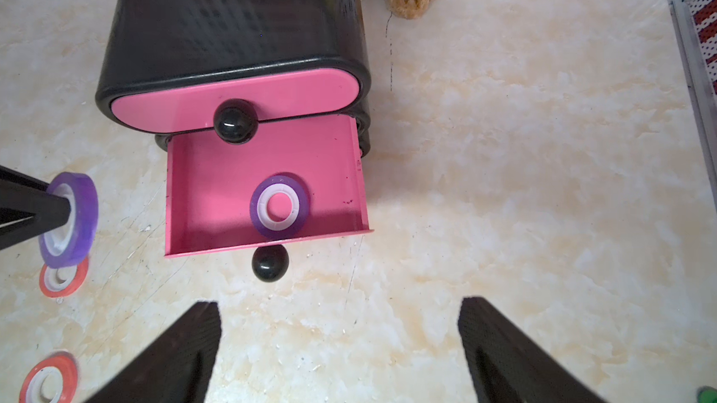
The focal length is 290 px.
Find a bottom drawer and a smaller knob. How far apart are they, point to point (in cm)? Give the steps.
Bottom drawer: at (303, 149), depth ≈ 27.9 cm
Smaller knob: at (235, 122), depth ≈ 19.4 cm
Difference across the image ≈ 3.9 cm
Depth difference = 27.9 - 19.4 = 8.5 cm
Total distance = √(difference across the image² + depth difference²) = √(3.9² + 8.5²) = 9.4 cm
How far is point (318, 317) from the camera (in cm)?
30.3
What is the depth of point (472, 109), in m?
0.365
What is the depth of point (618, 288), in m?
0.287
